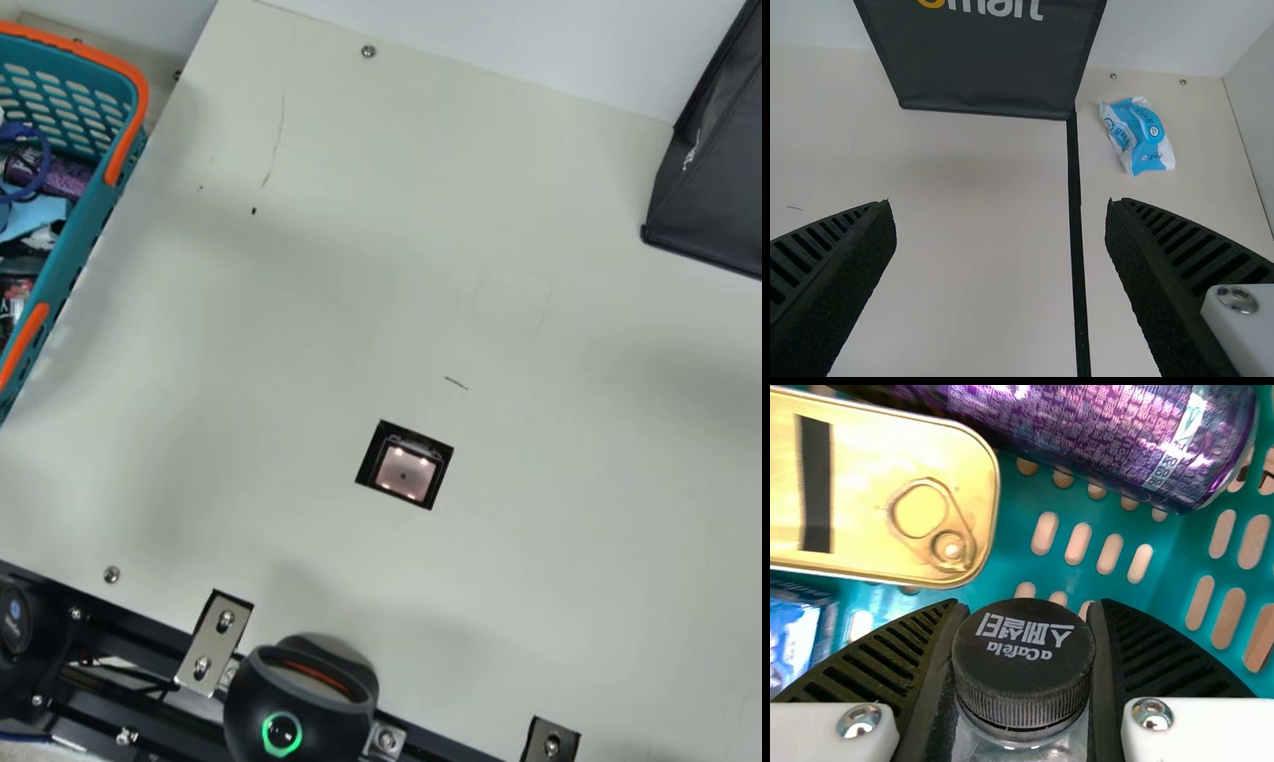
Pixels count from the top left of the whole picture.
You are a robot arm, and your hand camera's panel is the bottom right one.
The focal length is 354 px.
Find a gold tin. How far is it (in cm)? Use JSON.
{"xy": [863, 486], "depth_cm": 11.5}
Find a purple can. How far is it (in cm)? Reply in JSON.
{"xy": [1125, 431], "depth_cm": 11.7}
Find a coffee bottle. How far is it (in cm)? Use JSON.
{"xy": [1023, 660], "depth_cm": 9.5}
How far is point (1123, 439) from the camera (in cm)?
11.8
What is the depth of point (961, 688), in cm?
9.2
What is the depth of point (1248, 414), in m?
0.12
